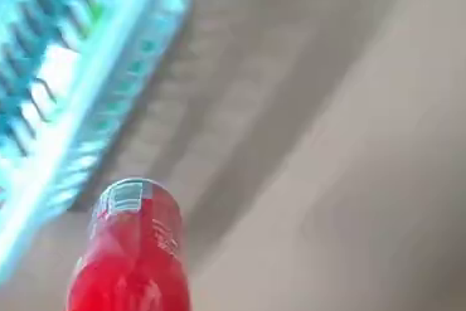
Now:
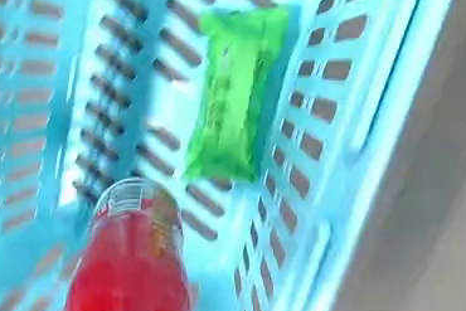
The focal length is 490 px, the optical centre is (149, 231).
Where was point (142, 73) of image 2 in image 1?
[47, 35]
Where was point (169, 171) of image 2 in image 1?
[45, 119]
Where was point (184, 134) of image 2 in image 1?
[62, 92]
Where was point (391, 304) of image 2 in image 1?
hidden
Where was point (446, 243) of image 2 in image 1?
[227, 247]
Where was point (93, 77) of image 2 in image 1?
[12, 24]
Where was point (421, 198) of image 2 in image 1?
[218, 205]
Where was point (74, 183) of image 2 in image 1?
out of view
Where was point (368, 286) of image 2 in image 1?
hidden
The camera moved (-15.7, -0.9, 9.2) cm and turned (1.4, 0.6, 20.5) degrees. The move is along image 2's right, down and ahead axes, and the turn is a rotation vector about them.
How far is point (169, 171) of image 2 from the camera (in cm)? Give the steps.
Match in image 1: (45, 119)
Lens distortion: small
With the camera's turn undone = (45, 119) rotated by (-1.4, -0.6, -20.5) degrees = (10, 175)
Disparity in x = 10 − 169 = -159 px
Pixels from centre = 10 − 149 = -139 px
Depth = (focal length × move right − pixels from centre × move ahead) / disparity = (490 × (-15.7) − (-139) × 9.2) / (-159) = (-7693 − (-1278.8)) / (-159) = -6414.2 / (-159) = 40.3 cm
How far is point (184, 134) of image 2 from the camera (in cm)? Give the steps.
Match in image 1: (62, 92)
Lens distortion: small
With the camera's turn undone = (62, 92) rotated by (-1.4, -0.6, -20.5) degrees = (16, 144)
Disparity in x = 16 − 184 = -168 px
Pixels from centre = 16 − 149 = -133 px
Depth = (focal length × move right − pixels from centre × move ahead) / disparity = (490 × (-15.7) − (-133) × 9.2) / (-168) = (-7693 − (-1223.6)) / (-168) = -6469.4 / (-168) = 38.5 cm
